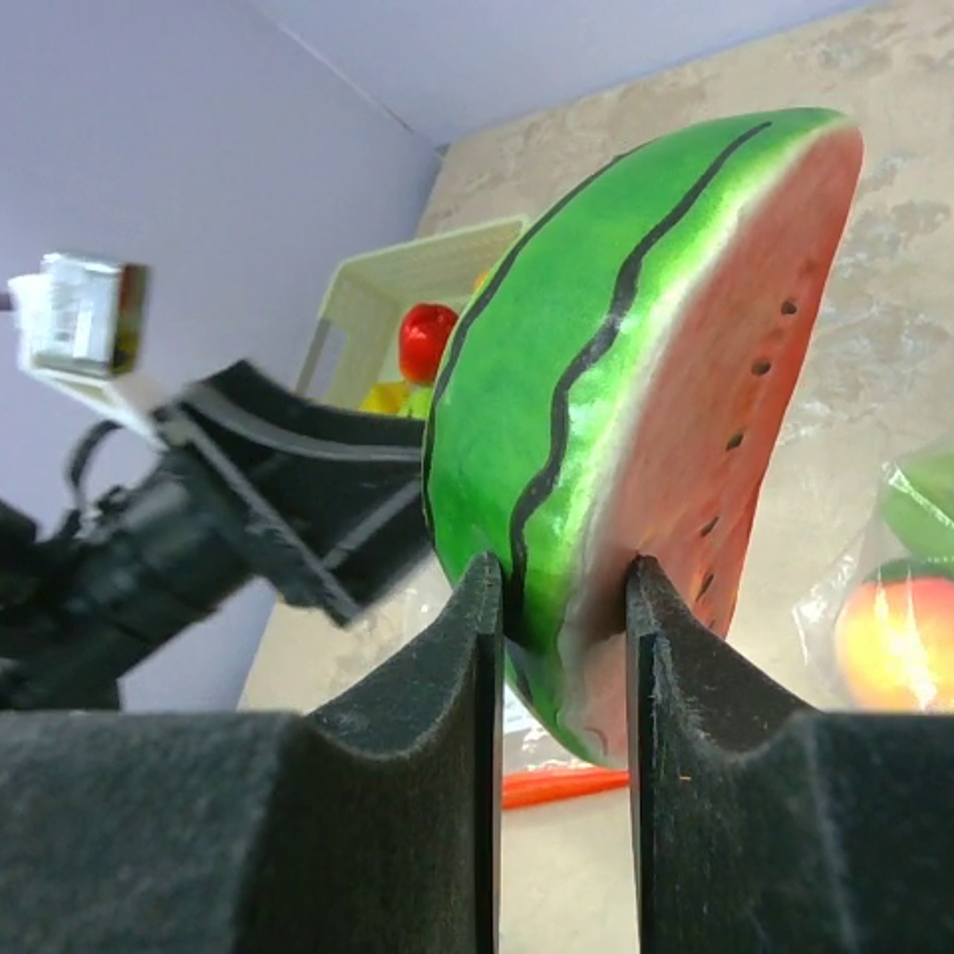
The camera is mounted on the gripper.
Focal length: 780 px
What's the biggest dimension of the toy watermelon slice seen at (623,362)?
Best guess, 4.3 inches.
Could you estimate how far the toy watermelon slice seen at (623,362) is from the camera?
Approximately 4.7 inches.
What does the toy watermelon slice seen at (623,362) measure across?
My estimate is 2.9 inches.
